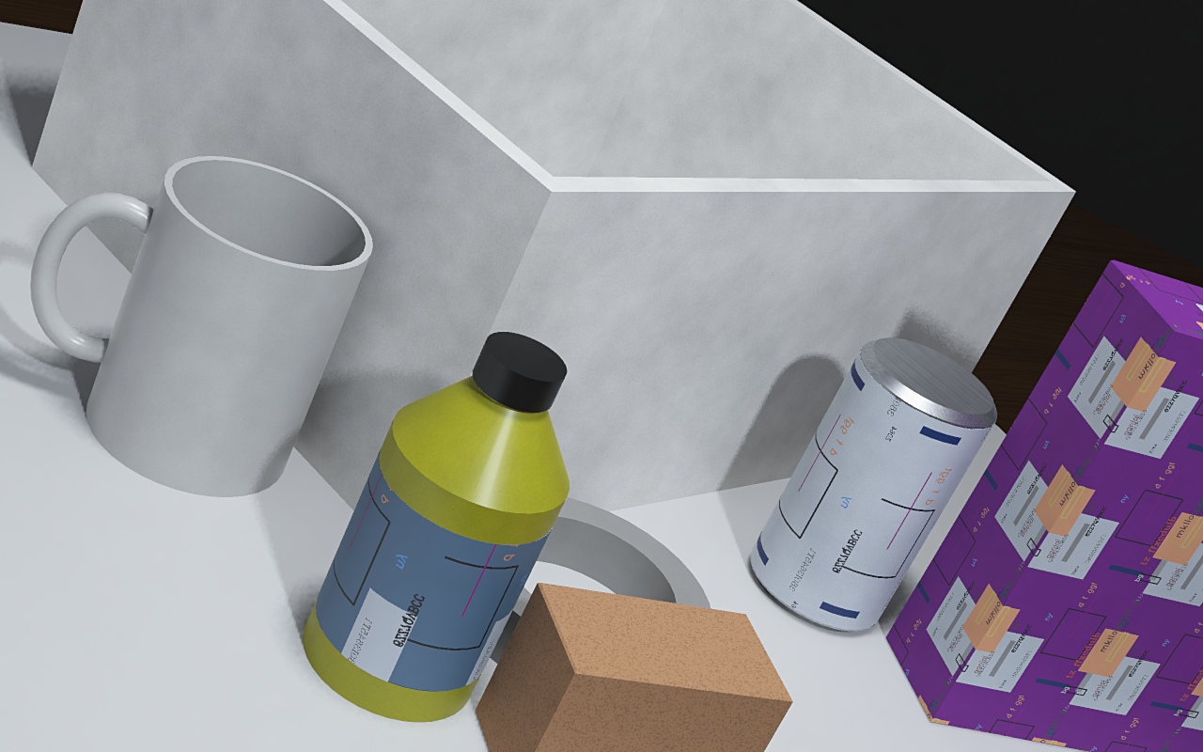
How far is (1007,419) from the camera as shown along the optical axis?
3008mm

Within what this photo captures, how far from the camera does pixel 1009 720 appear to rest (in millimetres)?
848

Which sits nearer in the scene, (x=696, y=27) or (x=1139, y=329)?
(x=1139, y=329)

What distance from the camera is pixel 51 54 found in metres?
1.058

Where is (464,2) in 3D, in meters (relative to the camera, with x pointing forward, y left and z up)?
(1.051, 0.074, 0.203)

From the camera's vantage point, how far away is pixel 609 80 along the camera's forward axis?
117.6 cm

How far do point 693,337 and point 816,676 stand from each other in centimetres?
15.5

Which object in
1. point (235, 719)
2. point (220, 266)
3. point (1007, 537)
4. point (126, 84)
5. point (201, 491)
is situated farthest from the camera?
point (126, 84)

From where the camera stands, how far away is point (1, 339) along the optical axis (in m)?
0.798

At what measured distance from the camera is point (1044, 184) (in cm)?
99.4

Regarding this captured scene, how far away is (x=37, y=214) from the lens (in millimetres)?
899

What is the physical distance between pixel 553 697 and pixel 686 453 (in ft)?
0.830

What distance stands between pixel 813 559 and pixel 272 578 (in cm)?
24.9

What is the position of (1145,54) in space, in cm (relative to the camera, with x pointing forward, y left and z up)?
(407.8, -114.7, 67.9)

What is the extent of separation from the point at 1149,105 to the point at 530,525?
370.4 cm

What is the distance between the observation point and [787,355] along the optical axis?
905 millimetres

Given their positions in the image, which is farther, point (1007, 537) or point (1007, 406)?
point (1007, 406)
